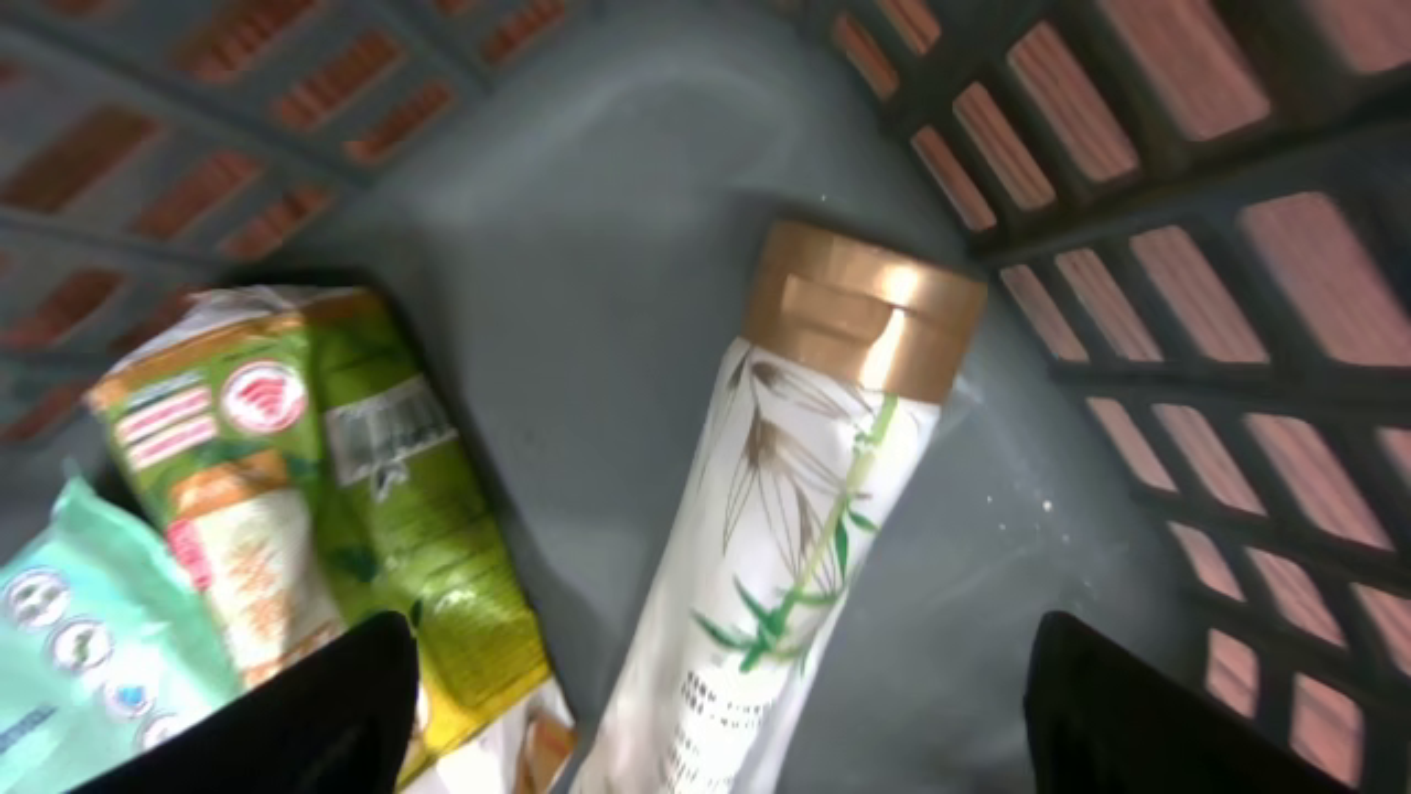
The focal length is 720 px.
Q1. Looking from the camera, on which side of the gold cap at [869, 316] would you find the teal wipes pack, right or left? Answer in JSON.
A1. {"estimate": "left"}

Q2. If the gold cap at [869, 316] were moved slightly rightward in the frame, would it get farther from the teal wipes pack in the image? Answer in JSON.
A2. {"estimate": "yes"}

